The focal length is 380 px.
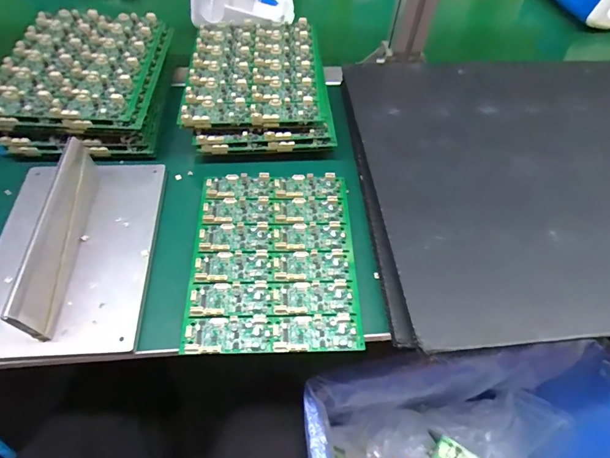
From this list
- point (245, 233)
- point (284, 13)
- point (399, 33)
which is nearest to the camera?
point (245, 233)

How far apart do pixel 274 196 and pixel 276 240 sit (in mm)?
53

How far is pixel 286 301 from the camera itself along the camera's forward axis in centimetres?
33.6

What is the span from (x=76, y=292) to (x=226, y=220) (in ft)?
0.479

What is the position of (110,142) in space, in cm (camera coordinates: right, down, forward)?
(-21.1, -9.4, 40.8)

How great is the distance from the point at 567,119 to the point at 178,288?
467 mm

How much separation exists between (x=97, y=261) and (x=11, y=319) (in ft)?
0.304

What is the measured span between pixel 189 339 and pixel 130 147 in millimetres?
229

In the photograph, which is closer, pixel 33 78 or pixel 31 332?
pixel 31 332

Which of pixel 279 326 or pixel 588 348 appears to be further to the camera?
pixel 588 348

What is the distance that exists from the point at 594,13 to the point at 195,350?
757 mm

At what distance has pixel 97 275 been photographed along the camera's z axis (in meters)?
0.344

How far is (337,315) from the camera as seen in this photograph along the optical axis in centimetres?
32.9

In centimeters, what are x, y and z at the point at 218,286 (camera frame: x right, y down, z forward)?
(-7.9, 5.3, 34.2)

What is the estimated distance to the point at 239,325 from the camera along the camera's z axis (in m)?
0.323

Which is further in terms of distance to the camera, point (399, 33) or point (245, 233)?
point (399, 33)

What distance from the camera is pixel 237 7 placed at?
0.541 m

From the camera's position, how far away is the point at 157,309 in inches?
13.10

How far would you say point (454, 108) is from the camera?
1.472 feet

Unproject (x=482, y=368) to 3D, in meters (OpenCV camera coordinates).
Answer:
(0.250, 0.196, 0.528)

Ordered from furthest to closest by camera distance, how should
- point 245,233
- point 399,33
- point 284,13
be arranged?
1. point 284,13
2. point 399,33
3. point 245,233

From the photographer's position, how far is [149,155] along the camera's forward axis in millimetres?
432

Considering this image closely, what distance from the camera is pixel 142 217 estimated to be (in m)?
0.375
